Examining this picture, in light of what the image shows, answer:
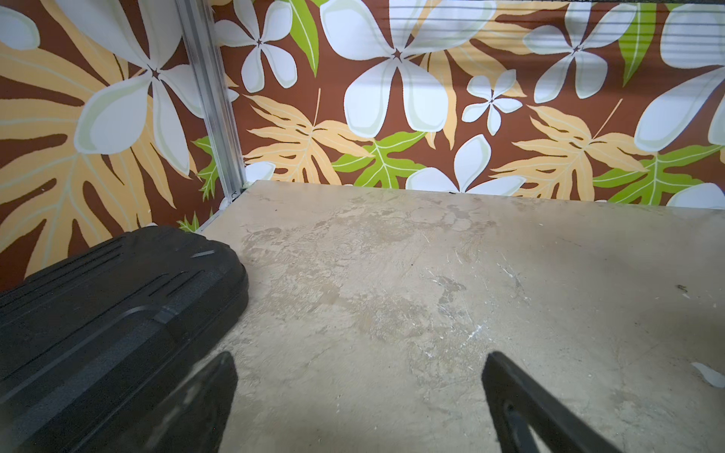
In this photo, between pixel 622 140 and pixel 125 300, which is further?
pixel 622 140

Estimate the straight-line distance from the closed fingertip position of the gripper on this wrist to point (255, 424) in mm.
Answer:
145

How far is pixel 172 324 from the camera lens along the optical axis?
0.18 metres

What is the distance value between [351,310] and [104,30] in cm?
40.3

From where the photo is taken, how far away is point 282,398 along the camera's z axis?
0.20 metres

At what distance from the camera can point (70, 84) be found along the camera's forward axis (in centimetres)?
25.8

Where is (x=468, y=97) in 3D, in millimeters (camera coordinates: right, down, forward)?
(185, -204, 436)

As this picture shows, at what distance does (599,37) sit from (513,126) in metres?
0.15

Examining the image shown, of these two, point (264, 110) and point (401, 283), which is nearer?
point (401, 283)

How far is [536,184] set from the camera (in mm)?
498

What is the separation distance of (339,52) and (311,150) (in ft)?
0.55

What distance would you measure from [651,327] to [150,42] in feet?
2.20

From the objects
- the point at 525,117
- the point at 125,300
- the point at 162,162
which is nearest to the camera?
the point at 125,300

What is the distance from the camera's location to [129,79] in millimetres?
318

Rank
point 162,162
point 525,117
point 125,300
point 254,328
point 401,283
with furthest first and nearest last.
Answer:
point 525,117 → point 162,162 → point 401,283 → point 254,328 → point 125,300

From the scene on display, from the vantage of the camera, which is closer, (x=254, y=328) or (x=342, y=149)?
(x=254, y=328)

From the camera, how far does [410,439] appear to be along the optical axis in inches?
7.04

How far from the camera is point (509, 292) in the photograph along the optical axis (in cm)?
29.1

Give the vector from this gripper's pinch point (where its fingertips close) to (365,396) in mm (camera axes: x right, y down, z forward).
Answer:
(3, 77, 105)

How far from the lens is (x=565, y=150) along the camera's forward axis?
46.3 centimetres

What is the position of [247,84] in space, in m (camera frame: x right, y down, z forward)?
(-0.206, -0.237, 0.459)

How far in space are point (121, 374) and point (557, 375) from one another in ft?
1.06

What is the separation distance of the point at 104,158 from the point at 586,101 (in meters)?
0.70

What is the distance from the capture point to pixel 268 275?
308mm

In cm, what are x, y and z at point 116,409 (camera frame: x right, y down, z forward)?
(-15.1, 10.7, 15.6)

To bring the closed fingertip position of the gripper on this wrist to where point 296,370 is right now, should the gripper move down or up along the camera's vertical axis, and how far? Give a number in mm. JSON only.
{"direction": "down", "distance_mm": 66}

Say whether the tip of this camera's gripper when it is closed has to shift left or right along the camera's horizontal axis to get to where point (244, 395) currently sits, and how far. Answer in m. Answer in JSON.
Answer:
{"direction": "left", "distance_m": 0.092}
